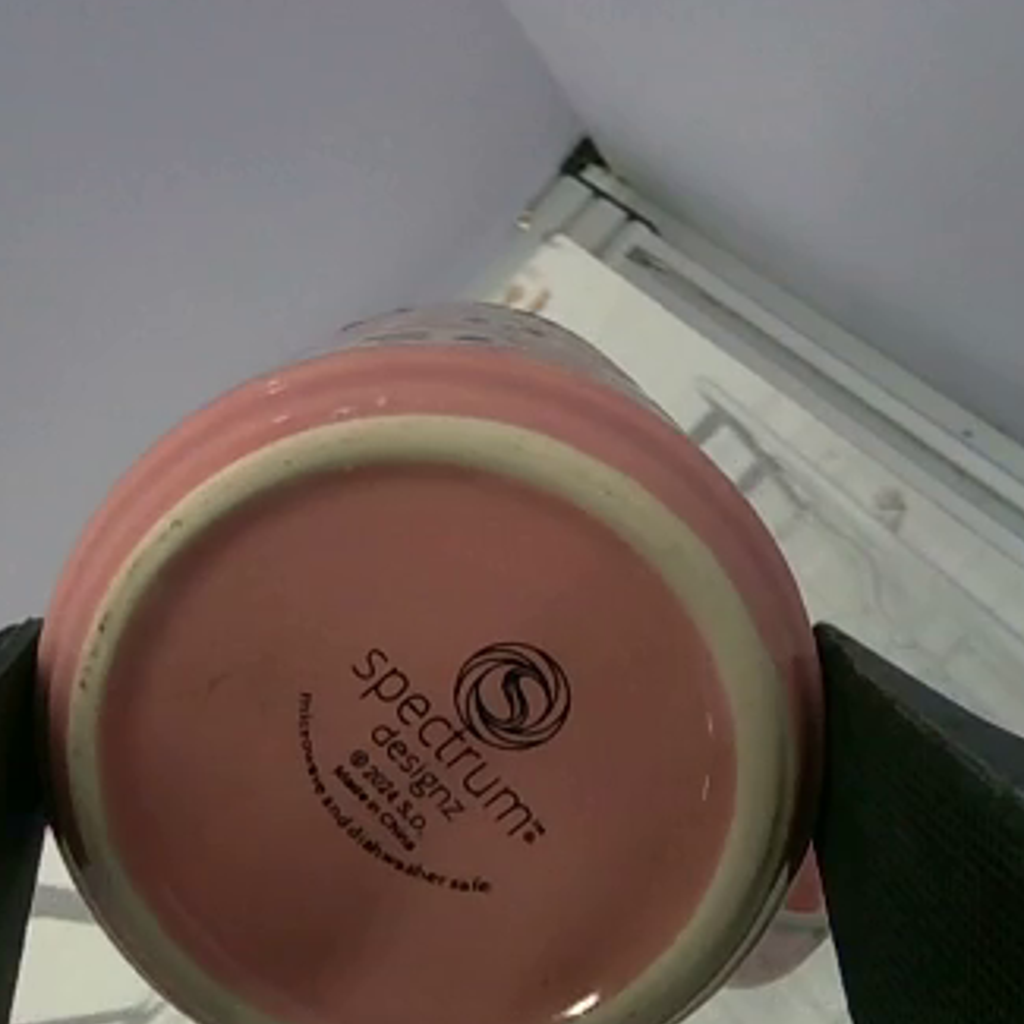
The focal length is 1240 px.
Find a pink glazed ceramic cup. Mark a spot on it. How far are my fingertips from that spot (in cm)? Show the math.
Where the fingertips would meet: pixel (423, 628), depth ≈ 14.9 cm
Pink glazed ceramic cup: pixel (433, 682), depth ≈ 12.5 cm
Ahead = object depth - fingertip depth = 12.5 - 14.9 = -2.4 cm
Right of the fingertips ≈ 0.1 cm
Down from the fingertips ≈ 0.2 cm
Distance = √(ahead² + right² + down²) = √((-2.4)² + 0.1² + 0.2²) = 2.4 cm
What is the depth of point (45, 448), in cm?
61.5
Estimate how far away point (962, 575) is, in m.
0.50
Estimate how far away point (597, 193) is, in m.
0.69
